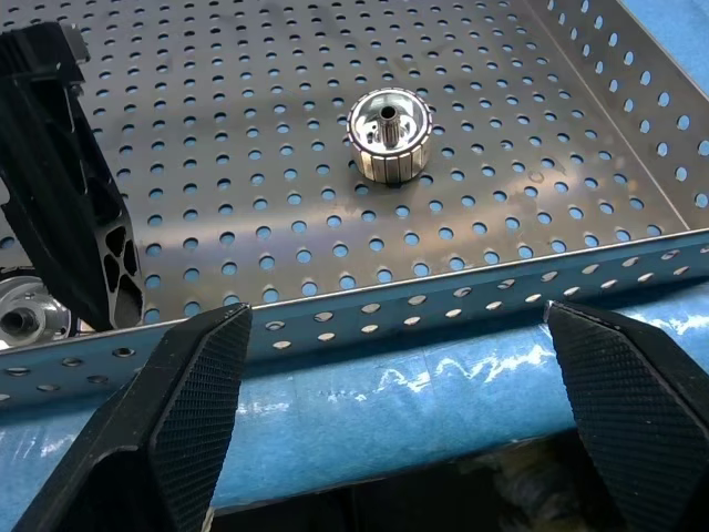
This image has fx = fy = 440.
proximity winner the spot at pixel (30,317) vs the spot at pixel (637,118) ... The spot at pixel (30,317)
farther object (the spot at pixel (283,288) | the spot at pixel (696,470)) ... The spot at pixel (283,288)
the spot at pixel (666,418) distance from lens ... 2.6 inches
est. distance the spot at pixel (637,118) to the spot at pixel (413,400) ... 7.0 inches
